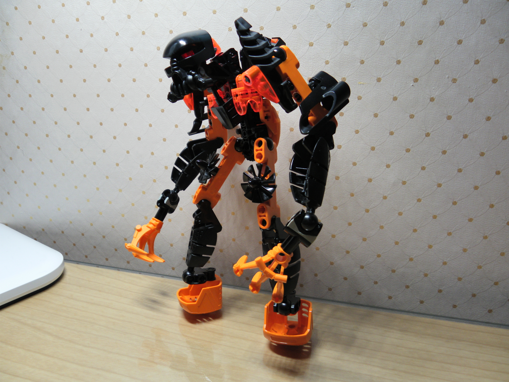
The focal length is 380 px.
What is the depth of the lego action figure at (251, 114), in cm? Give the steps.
Edges: (247, 22), (189, 313)
Real size ≈ 18.8 cm
Size in pixels = √((247 - 189)² + (313 - 22)²) = 297 px
Depth = focal length × real size / size in pixels = 380 × 18.8 / 297 = 24.1 cm
